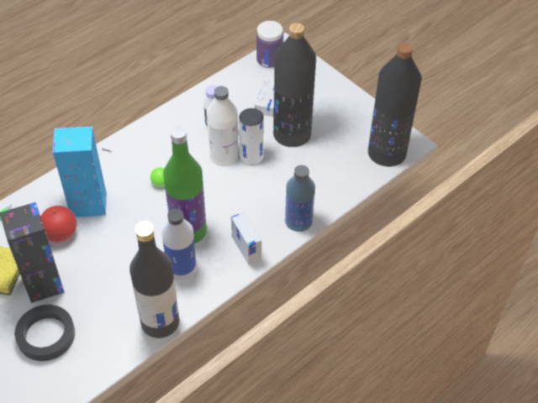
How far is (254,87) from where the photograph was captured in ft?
6.871

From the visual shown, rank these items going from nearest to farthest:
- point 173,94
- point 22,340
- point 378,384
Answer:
point 22,340 < point 378,384 < point 173,94

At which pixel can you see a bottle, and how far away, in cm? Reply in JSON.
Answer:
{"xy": [179, 244], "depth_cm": 165.9}

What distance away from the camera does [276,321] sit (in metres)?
1.214

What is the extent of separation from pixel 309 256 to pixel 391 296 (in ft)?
3.512

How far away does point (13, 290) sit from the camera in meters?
1.732

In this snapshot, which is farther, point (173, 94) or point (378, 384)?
point (173, 94)

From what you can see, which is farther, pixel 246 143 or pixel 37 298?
pixel 246 143

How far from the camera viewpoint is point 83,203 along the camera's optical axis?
5.951 ft

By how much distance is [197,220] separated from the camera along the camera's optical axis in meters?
1.756

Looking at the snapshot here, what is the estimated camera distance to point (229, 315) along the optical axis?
242.0 cm

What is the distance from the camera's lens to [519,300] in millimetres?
2459

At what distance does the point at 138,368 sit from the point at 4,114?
151.9 centimetres

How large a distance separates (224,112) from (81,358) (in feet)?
1.888

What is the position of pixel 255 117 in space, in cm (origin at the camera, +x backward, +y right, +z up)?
(-184.9, -2.9, 17.8)

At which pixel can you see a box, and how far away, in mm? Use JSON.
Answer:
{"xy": [32, 252], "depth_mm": 1600}

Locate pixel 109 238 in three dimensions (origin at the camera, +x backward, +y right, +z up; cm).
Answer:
(-181.4, -33.0, -7.8)

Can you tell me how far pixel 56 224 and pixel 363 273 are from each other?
0.721 metres

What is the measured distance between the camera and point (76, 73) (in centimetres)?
301.0
